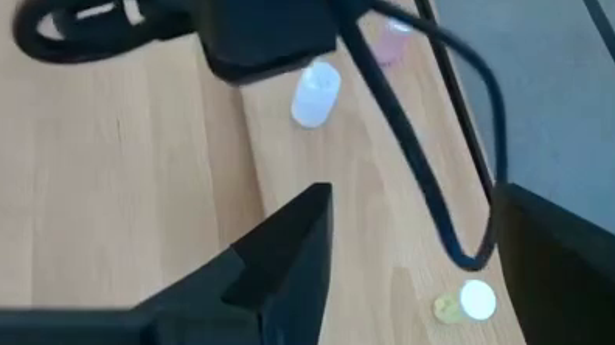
Question: Along the gripper's axis, how far is the white cap at (479, 302) ahead of the jaws, in inches?
Answer: 7.3 in

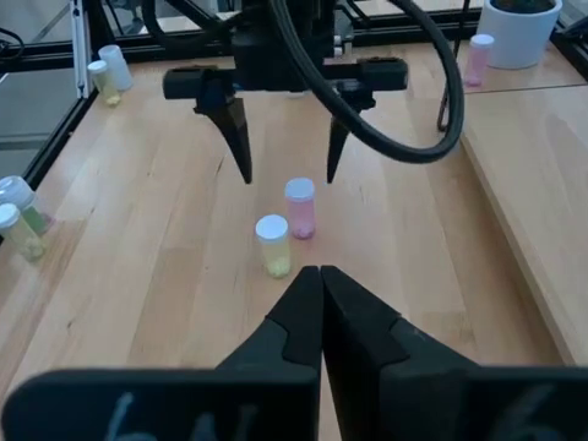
Question: Along the gripper's axis, how far is the pink bottle at (300, 189) ahead of the jaws, in inches?
Answer: 9.8 in

